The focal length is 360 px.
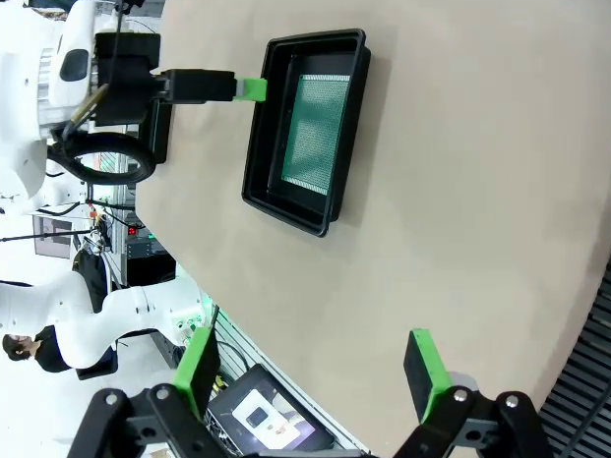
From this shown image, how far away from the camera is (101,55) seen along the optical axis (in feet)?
0.80

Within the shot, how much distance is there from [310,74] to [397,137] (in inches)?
5.32

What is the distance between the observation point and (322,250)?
0.36 metres

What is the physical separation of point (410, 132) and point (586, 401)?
0.24 metres

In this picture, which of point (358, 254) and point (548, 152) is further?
point (358, 254)

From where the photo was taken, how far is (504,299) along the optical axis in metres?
0.22

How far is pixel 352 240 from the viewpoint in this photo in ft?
1.07

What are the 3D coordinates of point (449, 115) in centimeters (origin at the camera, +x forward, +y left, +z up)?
(24.4, -10.9, 8.7)

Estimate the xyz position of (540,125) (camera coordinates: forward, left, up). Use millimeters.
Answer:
(193, -157, 71)

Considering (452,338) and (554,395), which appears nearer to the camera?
(554,395)

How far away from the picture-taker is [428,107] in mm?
258

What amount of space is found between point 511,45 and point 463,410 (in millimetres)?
240

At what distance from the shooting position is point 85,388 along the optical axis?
2104 millimetres

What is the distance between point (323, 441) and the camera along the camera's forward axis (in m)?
0.55

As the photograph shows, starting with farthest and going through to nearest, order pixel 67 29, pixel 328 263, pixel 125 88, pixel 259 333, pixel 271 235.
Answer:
pixel 259 333 > pixel 271 235 > pixel 328 263 > pixel 125 88 > pixel 67 29

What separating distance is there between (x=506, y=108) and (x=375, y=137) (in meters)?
0.12

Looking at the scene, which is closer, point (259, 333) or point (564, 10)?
point (564, 10)

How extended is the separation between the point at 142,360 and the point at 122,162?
7.285 ft

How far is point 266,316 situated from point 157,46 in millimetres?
338

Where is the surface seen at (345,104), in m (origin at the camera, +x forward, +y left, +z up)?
(0.282, -0.034, 0.104)

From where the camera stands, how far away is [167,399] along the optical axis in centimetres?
8.7

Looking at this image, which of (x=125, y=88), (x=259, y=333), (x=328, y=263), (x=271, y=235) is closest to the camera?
(x=125, y=88)

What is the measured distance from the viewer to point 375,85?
0.29 metres
